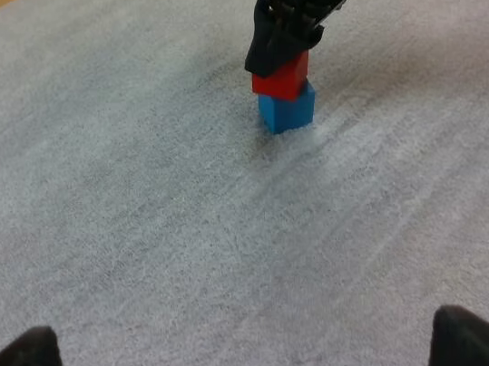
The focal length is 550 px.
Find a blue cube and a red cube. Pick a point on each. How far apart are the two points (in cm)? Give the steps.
Blue cube: pixel (287, 111), depth: about 44.3 cm
Red cube: pixel (282, 79), depth: about 41.6 cm
Difference in the image plane: about 2.3 cm
Depth difference = 44.3 - 41.6 = 2.7 cm
Distance = sqrt(difference in the image plane^2 + depth difference^2) = sqrt(2.3^2 + 2.7^2) = 3.5 cm
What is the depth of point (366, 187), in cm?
41.3
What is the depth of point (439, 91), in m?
0.469
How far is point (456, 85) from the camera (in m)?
0.472
